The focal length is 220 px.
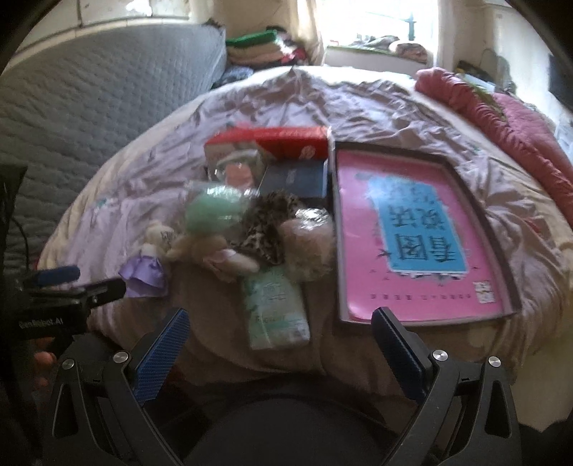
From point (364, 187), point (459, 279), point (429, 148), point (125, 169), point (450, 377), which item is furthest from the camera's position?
point (125, 169)

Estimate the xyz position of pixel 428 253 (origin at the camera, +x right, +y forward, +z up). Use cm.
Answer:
(17.0, 21.8, -1.0)

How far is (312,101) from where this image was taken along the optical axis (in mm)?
563

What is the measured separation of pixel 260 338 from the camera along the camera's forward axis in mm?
170

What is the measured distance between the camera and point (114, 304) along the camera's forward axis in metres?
0.21

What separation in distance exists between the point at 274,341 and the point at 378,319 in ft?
0.32

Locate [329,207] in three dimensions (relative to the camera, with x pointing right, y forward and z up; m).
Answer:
(0.049, 0.226, 0.039)

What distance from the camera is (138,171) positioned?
0.38m

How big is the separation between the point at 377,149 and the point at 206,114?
53.2 centimetres

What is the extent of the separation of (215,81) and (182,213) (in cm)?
137.3

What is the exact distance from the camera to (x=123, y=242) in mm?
273

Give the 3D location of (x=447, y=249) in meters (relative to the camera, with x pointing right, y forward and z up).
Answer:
(0.203, 0.218, -0.005)

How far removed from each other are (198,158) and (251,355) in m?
0.38

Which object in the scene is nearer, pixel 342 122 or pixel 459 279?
pixel 459 279

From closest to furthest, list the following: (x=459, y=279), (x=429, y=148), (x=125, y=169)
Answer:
(x=459, y=279) < (x=429, y=148) < (x=125, y=169)

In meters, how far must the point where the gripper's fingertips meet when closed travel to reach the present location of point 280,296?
0.06

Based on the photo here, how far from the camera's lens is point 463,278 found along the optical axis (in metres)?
0.19

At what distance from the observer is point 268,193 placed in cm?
23.0

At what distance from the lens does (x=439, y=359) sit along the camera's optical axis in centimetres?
5.8

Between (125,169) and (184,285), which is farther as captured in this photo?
(125,169)

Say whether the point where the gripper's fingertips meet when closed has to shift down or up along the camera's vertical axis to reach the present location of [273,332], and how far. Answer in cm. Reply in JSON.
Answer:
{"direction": "down", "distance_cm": 3.4}

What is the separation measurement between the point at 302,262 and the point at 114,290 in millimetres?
161

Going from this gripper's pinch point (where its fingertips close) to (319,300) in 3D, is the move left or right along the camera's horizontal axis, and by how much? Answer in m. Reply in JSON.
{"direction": "right", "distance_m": 0.034}

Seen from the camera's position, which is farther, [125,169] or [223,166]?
[125,169]

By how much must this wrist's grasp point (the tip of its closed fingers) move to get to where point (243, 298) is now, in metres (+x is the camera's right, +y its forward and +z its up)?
(-0.036, 0.061, -0.011)

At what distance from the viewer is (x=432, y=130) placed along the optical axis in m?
0.45

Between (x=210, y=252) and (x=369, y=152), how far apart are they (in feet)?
1.03
